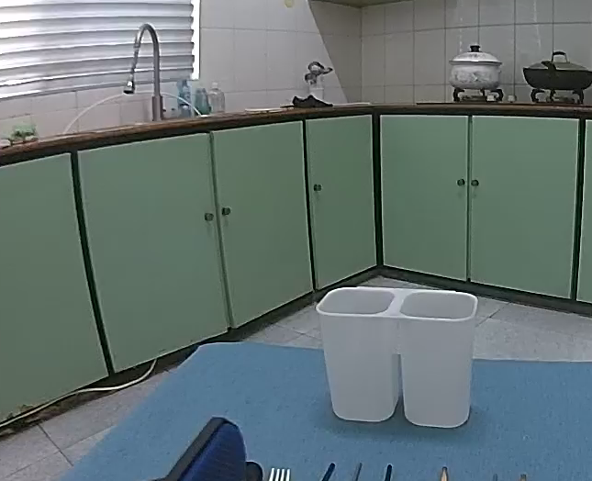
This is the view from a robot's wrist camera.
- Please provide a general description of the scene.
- The photo shows a kitchen with green cabinets along the walls, a sink area beneath a window with blinds, and cookware on the stove. In the foreground, a white container stands on a blue surface, with the tips of several utensils visible at the lower edge.
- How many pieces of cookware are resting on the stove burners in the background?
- Two.
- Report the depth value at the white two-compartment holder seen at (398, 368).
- around 0.54 m
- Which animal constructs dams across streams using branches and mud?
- The beaver.
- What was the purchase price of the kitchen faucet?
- The photo cannot show that.
